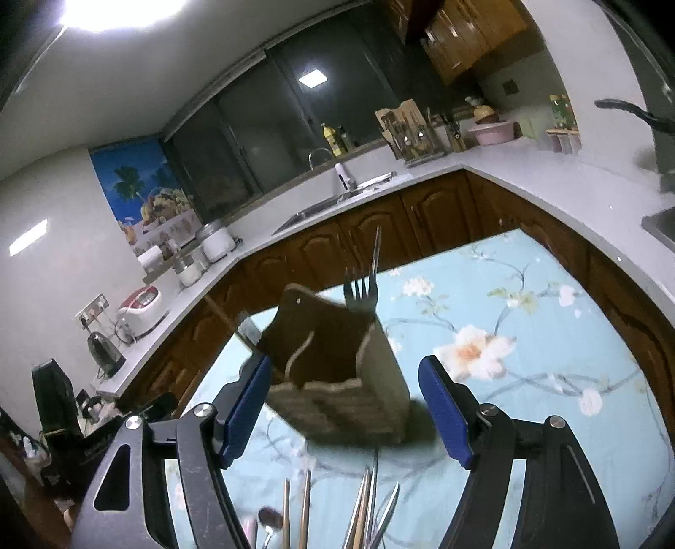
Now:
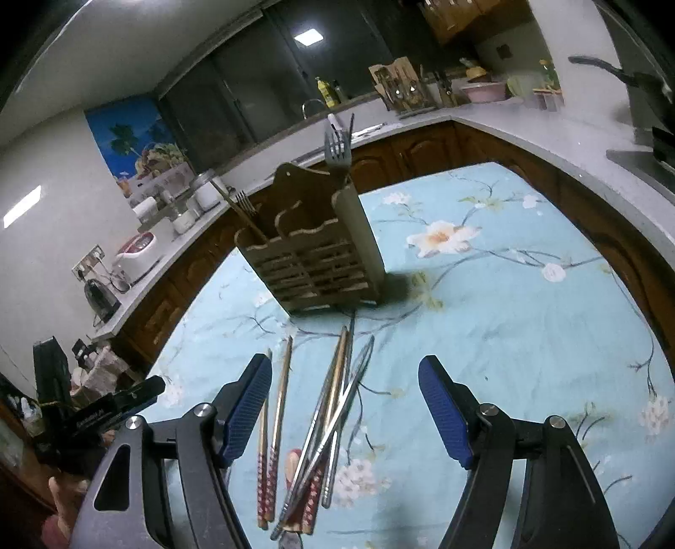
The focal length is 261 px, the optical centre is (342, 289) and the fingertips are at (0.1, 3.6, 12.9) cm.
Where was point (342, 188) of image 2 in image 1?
[366, 332]
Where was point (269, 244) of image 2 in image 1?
[282, 389]
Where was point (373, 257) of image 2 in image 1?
[397, 390]
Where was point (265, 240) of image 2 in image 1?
[277, 376]
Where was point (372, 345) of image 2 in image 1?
[397, 494]
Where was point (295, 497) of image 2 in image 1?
out of view
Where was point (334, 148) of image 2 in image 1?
[356, 284]
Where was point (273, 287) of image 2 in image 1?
[287, 419]
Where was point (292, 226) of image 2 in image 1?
[307, 368]
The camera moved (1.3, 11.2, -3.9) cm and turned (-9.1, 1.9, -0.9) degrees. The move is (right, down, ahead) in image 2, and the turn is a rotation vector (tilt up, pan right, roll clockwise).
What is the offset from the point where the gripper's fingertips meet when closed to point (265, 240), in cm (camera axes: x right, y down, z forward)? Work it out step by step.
In image 1: (277, 376)
Lens distortion: small
Without the rotation = (277, 376) rotated by (9.1, -1.9, 0.9) degrees = (269, 331)
Shift in y = 331 − 240 = 91 px
Pixels from centre = 331 − 289 = 42 px
Depth = (focal length × move down − pixels from centre × move ahead) / shift = (261 × 11.2 − 42 × (-3.9)) / 91 = (2923.2 − (-163.8)) / 91 = 3087 / 91 = 33.9 cm
Right of the camera ≈ -10.4 cm
Down from the camera ≈ -6.7 cm
Offset = (right, down, depth) − fingertips = (-10.4, -6.7, 33.9) − (0.1, 3.6, 12.9) = (-10.5, -10.3, 21.0) cm
Between the fingers? no
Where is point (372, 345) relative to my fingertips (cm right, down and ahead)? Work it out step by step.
In image 1: (397, 494)
Lens distortion: too large to triangulate
Depth ≈ 26.7 cm
Right of the camera = (x − centre x) × depth / focal length = (372 − 342) × 26.7 / 261 = 3.1 cm
Down from the camera = (y − centre y) × depth / focal length = (345 − 289) × 26.7 / 261 = 5.7 cm
Offset = (right, down, depth) − fingertips = (3.1, 5.7, 26.7) − (0.1, 3.6, 12.9) = (3.0, 2.1, 13.8) cm
Between the fingers? no
